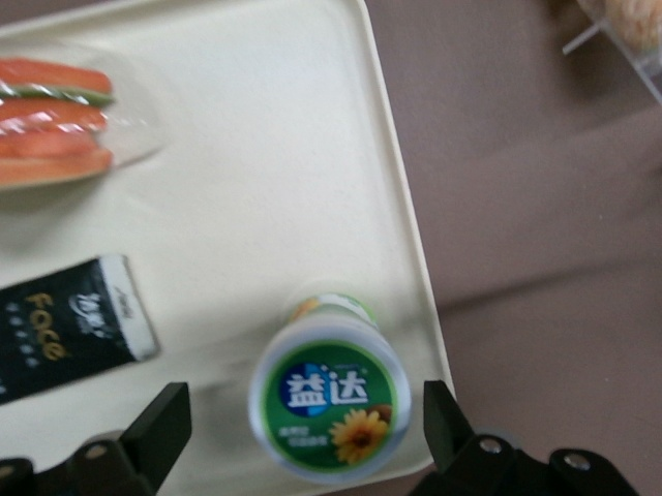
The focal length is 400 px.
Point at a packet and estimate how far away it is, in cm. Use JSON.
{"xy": [74, 322], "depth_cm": 18.7}
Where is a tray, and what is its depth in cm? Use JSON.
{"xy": [272, 200], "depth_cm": 21.0}
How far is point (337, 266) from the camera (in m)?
0.211
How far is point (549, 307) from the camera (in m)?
0.215
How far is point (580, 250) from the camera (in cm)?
21.3
